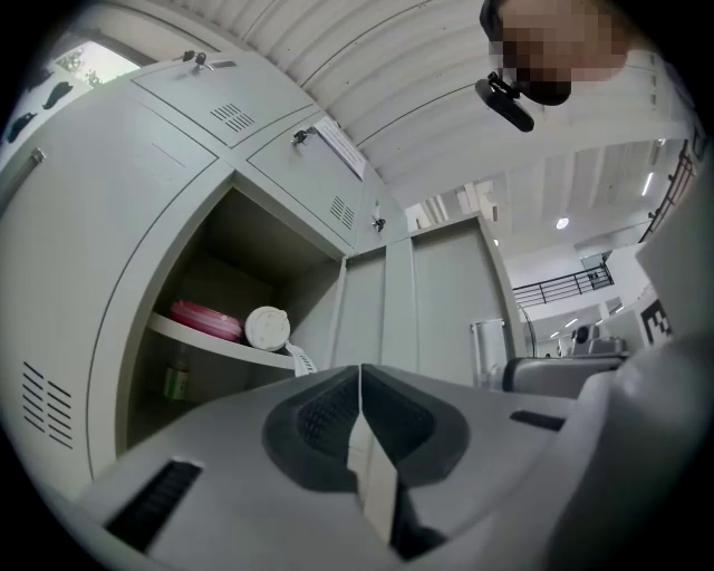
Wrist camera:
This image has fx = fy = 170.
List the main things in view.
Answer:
Lockers, open door, pink item, white lidded item, small bottle, gripper, railing, person
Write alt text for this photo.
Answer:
A robot gripper faces an open grey locker with a few items inside, in a bright white room.
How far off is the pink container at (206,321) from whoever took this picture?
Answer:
21.8 cm
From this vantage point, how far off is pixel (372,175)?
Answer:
55.6 cm
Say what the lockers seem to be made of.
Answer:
The lockers seem to be made of painted metal.
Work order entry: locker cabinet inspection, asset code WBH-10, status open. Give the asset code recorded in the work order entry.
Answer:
The asset code is WBH-10.
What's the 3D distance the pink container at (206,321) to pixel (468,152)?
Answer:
203.0 cm
